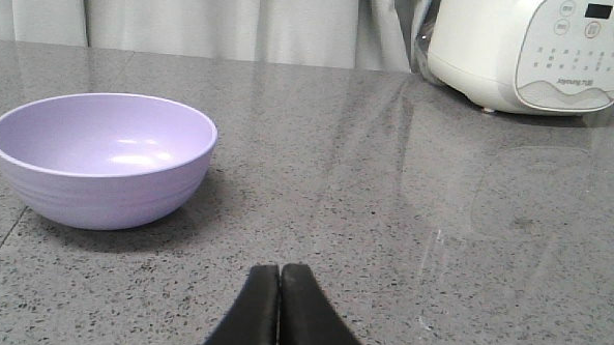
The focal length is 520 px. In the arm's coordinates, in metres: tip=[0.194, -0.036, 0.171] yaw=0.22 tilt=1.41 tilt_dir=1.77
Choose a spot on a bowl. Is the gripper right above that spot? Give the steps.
Bowl: pixel (105, 159)
Where the gripper would land: below the picture
Offset right in the picture ≈ -0.108 m
Offset up in the picture ≈ 0.240 m
Picture right, in the arm's axes = (cos(yaw), sin(yaw)) = (cos(0.22), sin(0.22)) = (0.976, 0.218)
Picture up, in the arm's axes = (-sin(yaw), cos(yaw)) = (-0.218, 0.976)
Move = offset right * picture right + offset up * picture up = -0.108 * (0.976, 0.218) + 0.240 * (-0.218, 0.976) = (-0.158, 0.211) m
Goal = tip + move = (0.194, -0.036) + (-0.158, 0.211) = (0.036, 0.175) m
Length of the move = sqrt((-0.158)^2 + 0.211^2) = 0.264 m
Lined up (within 0.02 m)? 0.264 >= 0.02, so no
